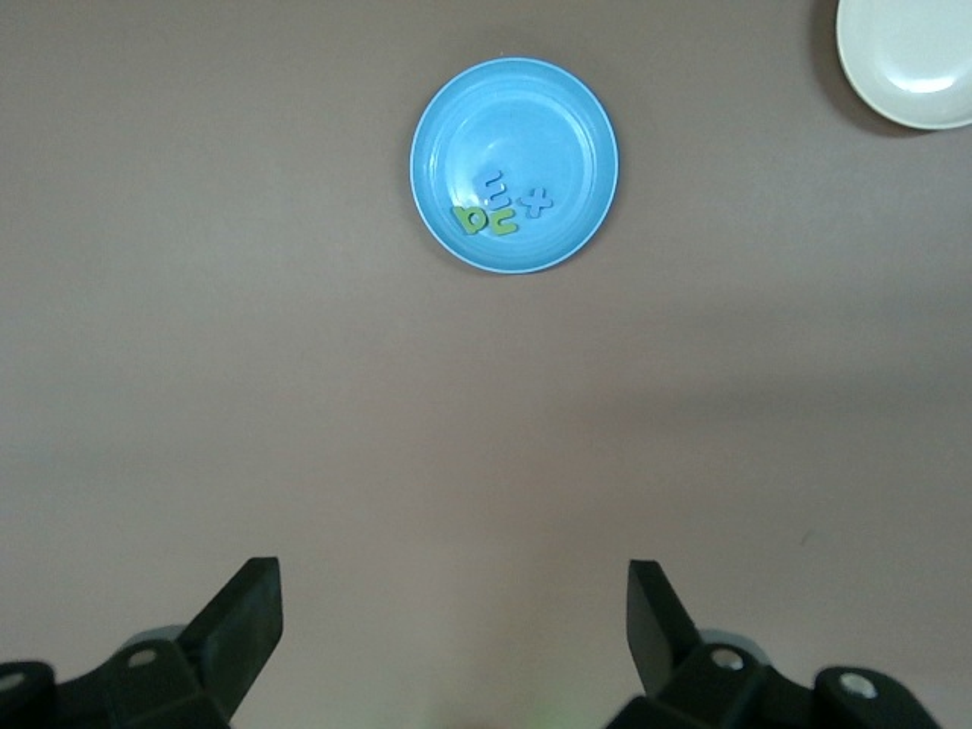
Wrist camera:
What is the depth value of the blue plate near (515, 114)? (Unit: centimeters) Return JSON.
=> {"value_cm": 57.2}
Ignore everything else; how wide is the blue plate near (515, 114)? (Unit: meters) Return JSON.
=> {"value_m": 0.202}
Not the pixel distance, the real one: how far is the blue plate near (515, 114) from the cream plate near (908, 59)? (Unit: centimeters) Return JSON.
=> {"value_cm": 37.2}
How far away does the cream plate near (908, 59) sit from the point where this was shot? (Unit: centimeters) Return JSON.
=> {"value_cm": 55.0}
